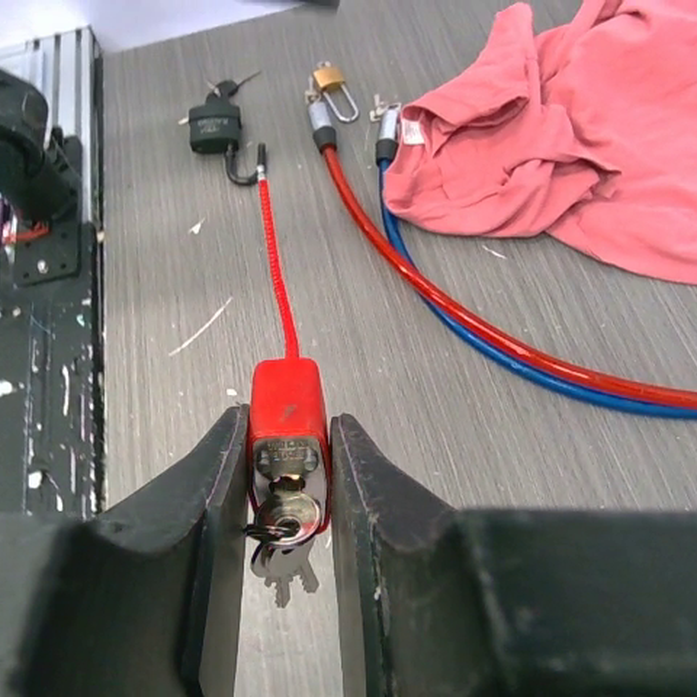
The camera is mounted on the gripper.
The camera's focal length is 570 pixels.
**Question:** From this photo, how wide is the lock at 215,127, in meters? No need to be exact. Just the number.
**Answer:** 0.06

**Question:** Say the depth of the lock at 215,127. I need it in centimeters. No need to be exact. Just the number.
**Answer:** 61

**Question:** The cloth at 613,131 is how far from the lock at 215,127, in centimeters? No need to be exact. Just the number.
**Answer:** 40

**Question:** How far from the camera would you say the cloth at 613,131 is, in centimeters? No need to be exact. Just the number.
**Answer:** 54

